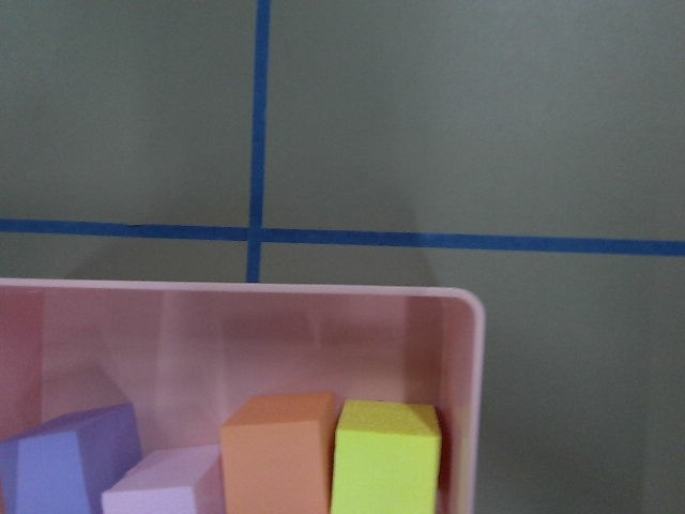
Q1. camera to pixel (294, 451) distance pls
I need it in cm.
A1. About 28.5 centimeters.

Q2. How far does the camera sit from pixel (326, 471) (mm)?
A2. About 290 millimeters.

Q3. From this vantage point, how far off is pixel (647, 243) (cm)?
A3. About 32.5 centimeters.

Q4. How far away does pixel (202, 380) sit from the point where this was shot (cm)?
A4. About 35.7 centimeters.

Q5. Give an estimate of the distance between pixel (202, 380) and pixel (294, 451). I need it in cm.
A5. About 10.6 centimeters.

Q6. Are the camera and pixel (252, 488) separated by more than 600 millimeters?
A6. No.

